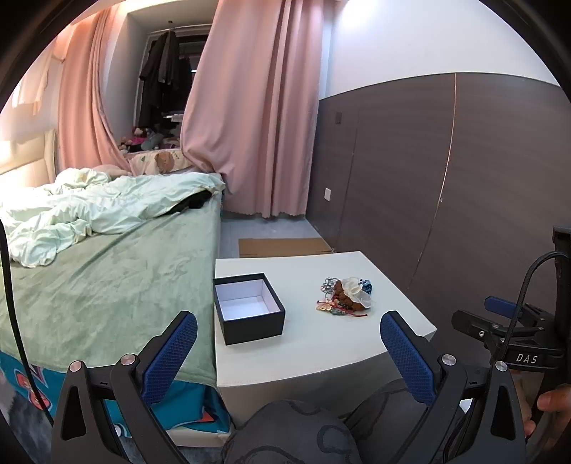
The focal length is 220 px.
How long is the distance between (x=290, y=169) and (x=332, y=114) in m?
0.61

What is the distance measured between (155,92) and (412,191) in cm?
230.3

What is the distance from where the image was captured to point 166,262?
0.52 m

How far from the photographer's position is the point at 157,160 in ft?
5.18

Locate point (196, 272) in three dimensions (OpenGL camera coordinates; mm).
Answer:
(-222, -60, -506)

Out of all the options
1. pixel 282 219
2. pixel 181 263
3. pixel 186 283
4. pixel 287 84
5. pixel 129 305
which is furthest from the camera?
pixel 282 219

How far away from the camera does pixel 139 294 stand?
0.40 m

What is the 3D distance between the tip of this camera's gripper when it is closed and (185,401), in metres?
0.30

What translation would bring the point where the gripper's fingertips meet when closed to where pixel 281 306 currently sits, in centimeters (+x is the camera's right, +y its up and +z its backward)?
(-0.9, -6.2, -22.8)

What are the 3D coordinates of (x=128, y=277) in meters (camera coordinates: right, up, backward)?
(-0.391, -0.073, -0.435)

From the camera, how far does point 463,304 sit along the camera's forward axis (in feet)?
1.90

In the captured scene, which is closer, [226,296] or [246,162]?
[226,296]

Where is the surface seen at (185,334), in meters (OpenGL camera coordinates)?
(-0.051, -0.044, -0.096)

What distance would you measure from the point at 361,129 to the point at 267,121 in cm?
82.1

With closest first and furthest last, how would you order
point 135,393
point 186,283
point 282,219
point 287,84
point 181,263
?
point 135,393
point 186,283
point 181,263
point 287,84
point 282,219

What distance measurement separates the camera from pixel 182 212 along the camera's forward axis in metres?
0.87

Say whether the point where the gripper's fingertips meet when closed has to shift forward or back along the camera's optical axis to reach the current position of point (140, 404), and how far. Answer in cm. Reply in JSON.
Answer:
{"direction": "back", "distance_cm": 8.6}

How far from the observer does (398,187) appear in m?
0.92

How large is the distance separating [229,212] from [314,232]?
2.871 ft

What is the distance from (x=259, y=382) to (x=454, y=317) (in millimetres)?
264

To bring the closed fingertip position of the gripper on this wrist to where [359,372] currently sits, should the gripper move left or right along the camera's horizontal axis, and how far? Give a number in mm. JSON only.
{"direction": "right", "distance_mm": 132}

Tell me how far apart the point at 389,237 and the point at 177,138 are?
2.61 m

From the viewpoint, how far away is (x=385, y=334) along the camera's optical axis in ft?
0.34

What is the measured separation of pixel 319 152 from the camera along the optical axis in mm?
1778

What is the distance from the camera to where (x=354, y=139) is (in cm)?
124.9

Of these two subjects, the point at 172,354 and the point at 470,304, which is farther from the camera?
the point at 470,304

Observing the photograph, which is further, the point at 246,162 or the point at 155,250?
the point at 246,162
